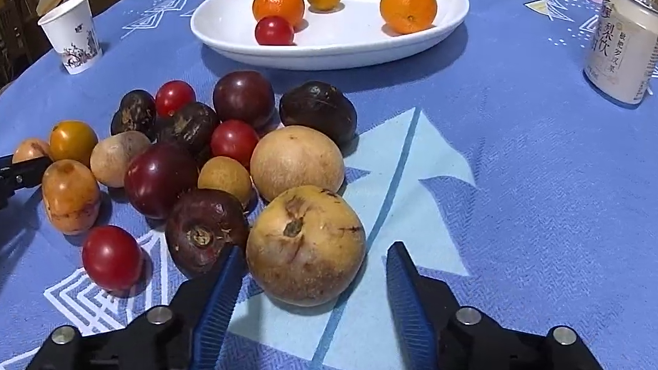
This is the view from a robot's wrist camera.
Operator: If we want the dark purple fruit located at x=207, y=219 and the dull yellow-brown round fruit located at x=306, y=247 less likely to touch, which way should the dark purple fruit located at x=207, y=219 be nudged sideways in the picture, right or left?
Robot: Left
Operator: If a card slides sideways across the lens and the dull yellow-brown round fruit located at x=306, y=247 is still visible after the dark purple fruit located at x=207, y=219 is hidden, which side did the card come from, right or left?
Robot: Left
